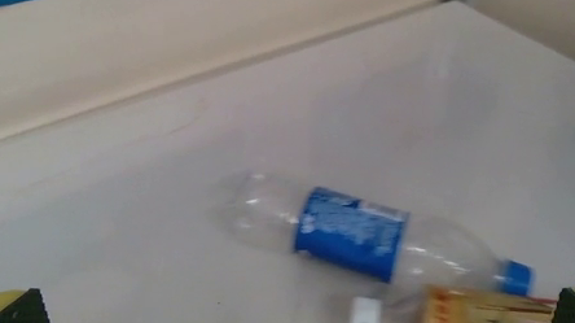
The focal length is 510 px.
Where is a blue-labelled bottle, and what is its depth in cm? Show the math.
Location: (407, 249)
Edges: (235, 204), (529, 281)
Size in the image = sqrt((529 - 235)**2 + (281 - 204)**2) = 304 px
Physical size ~ 22.2 cm
Distance from the camera = focal length * physical size / size in the image = 510 * 22.2 / 304 = 37.2 cm
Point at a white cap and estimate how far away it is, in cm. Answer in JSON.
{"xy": [367, 310], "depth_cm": 32.8}
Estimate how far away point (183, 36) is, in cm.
59.6
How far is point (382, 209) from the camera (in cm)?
38.6
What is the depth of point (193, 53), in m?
0.62
